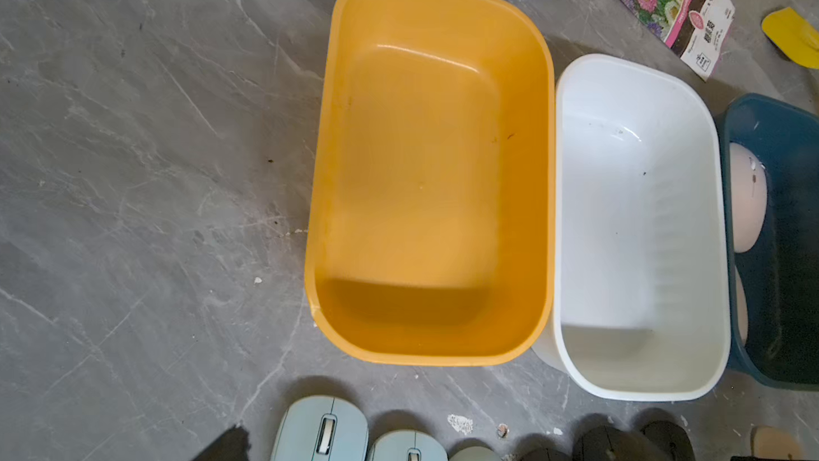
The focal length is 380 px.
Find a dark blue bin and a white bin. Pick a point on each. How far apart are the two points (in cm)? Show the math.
Dark blue bin: at (801, 350), depth: about 36.2 cm
White bin: at (637, 334), depth: about 34.6 cm
Gap in the image plane: about 16.8 cm
Depth gap = 36.2 - 34.6 = 1.6 cm
Straight-line distance = sqrt(gap in the image plane^2 + depth gap^2) = sqrt(16.8^2 + 1.6^2) = 16.9 cm
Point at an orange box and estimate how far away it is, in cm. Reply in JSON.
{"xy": [431, 203], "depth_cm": 30.5}
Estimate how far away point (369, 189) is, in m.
0.29
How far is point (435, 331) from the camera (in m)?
0.29
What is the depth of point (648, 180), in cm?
37.2
